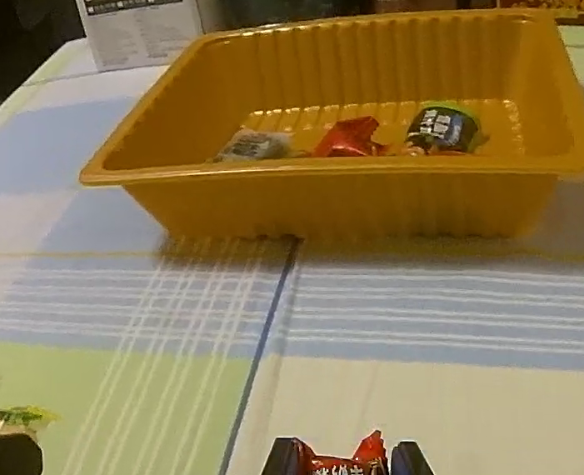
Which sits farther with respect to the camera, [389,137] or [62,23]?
[62,23]

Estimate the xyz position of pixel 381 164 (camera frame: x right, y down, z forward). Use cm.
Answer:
(4.0, -3.3, 28.0)

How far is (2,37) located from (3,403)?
0.731m

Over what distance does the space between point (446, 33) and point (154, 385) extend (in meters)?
0.310

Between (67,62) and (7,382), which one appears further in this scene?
(67,62)

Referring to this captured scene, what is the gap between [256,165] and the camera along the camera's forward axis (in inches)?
11.86

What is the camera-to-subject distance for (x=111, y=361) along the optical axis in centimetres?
30.9

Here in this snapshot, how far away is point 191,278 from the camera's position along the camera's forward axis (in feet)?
1.141

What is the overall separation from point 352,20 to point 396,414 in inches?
12.01

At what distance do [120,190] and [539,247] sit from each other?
0.934ft

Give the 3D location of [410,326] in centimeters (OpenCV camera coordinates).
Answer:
(5.5, 4.1, 28.7)

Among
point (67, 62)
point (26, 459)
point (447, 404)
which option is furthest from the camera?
point (67, 62)

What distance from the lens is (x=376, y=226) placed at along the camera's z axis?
1.091 ft

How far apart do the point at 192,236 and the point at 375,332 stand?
13.8 centimetres

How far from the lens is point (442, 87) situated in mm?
443

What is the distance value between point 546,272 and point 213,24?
429 millimetres

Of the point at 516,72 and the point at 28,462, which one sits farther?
the point at 516,72

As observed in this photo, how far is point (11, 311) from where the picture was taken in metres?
0.355

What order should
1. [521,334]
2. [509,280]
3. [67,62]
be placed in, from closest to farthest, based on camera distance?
[521,334]
[509,280]
[67,62]

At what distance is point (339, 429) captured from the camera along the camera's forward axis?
0.821 feet

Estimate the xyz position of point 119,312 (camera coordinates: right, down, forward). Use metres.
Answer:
(-0.096, 0.040, 0.336)

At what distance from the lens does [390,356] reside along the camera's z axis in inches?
10.86

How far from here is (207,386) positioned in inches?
11.24
